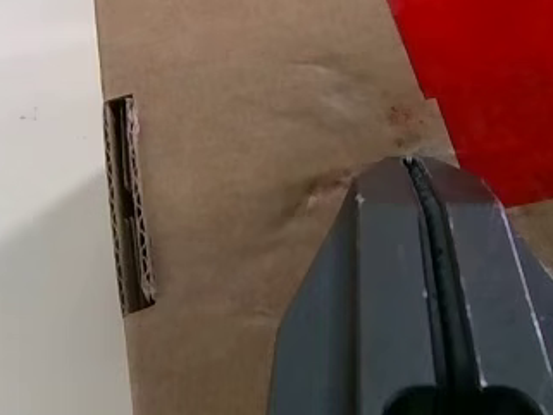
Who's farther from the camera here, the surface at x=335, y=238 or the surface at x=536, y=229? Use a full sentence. Checking the surface at x=335, y=238 against the surface at x=536, y=229, the farther from the camera turns out to be the surface at x=536, y=229.
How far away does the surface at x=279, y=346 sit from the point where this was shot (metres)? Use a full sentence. In this image, the depth of the surface at x=279, y=346 is roughly 0.067 metres.
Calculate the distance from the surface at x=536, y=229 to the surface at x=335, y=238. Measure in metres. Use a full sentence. The surface at x=536, y=229 and the surface at x=335, y=238 are 0.038 metres apart.
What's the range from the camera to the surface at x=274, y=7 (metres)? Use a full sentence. Measured from the camera, the surface at x=274, y=7 is 0.118 metres away.
